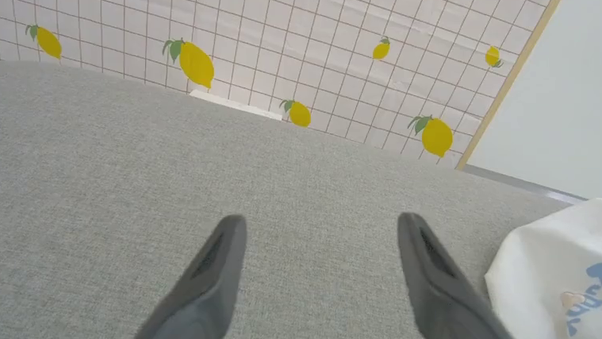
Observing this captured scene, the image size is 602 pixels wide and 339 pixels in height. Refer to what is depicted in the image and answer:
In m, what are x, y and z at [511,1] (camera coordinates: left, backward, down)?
(-0.419, -0.786, -0.333)

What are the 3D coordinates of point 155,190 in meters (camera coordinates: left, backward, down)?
(0.101, -0.269, 0.015)

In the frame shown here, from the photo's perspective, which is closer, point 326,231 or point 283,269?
point 283,269

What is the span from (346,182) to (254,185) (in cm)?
8.4

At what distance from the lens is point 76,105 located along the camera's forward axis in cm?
35.2

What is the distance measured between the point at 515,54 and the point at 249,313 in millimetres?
856

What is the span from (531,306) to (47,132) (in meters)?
0.365

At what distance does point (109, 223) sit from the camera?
9.23 inches

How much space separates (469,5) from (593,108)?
570 millimetres

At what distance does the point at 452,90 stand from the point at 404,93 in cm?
10.7

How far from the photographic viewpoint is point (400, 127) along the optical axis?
940mm

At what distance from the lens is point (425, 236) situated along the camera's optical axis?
0.102 metres

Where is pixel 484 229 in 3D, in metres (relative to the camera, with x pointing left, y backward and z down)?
(-0.160, -0.334, 0.052)

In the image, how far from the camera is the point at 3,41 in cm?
90.6

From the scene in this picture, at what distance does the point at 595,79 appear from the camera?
1.030 m

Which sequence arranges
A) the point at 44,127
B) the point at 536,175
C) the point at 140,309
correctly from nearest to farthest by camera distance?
the point at 140,309
the point at 44,127
the point at 536,175

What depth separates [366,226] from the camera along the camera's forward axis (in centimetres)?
29.2

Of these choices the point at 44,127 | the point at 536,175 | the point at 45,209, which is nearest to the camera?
the point at 45,209

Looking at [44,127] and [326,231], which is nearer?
[326,231]

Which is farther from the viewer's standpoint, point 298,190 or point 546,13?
point 546,13

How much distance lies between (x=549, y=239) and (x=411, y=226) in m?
0.207

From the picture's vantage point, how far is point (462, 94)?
88.7cm

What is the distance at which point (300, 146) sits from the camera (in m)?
0.381
